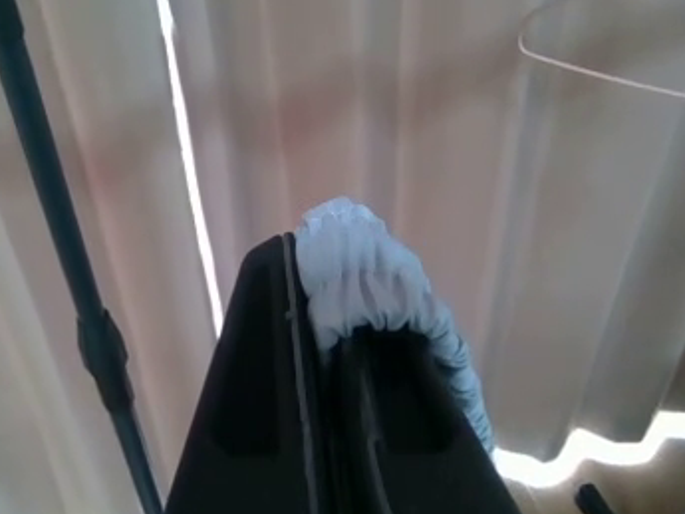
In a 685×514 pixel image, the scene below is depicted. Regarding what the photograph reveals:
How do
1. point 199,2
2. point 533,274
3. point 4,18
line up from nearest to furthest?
point 4,18
point 199,2
point 533,274

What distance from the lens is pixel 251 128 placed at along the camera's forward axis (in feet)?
2.516

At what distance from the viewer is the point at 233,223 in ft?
2.755

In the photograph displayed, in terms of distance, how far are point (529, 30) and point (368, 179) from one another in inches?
9.95

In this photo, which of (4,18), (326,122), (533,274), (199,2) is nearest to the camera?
(4,18)

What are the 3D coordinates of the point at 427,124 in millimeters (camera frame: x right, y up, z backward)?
(103, 165, -829)

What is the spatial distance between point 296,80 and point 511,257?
17.55 inches

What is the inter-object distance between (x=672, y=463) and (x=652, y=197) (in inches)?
24.79

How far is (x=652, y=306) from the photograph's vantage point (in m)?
1.155

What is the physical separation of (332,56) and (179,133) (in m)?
0.197

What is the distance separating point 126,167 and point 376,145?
0.312m

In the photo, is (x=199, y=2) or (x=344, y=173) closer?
(x=199, y=2)

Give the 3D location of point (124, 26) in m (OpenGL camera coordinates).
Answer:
(-0.230, 0.242, -0.656)

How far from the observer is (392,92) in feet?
2.591

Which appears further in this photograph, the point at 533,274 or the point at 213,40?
the point at 533,274

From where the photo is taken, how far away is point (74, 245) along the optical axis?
464 millimetres

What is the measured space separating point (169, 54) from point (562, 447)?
1096 mm

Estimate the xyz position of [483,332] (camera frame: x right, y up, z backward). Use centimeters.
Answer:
(22.6, -12.5, -108.6)

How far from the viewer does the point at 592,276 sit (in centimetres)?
107.3

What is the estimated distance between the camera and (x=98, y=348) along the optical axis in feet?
1.727

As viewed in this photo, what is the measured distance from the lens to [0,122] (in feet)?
2.191

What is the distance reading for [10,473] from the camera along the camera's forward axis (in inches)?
39.86

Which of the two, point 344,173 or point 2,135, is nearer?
point 2,135
